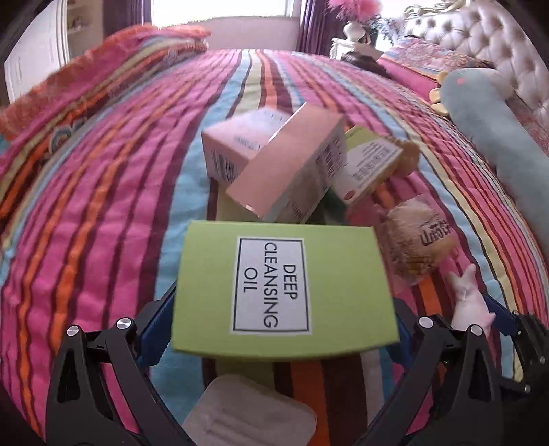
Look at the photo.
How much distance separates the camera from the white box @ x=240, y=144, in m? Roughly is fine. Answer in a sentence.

From the viewpoint of this photo, the white box @ x=240, y=144 is 0.13 m away.

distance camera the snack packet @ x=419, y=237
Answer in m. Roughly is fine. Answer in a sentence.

From the viewpoint of this photo, the snack packet @ x=419, y=237 is 0.12 m away.

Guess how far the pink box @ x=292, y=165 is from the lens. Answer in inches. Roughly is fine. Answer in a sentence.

The pink box @ x=292, y=165 lies at roughly 4 in from the camera.

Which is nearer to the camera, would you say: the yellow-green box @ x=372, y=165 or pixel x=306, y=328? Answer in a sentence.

Checking the yellow-green box @ x=372, y=165 against pixel x=306, y=328, the one with less depth is pixel x=306, y=328.

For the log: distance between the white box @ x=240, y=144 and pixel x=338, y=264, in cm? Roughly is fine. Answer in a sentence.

From the white box @ x=240, y=144 to pixel x=338, y=264 it is 10 cm.

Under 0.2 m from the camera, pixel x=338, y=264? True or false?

true

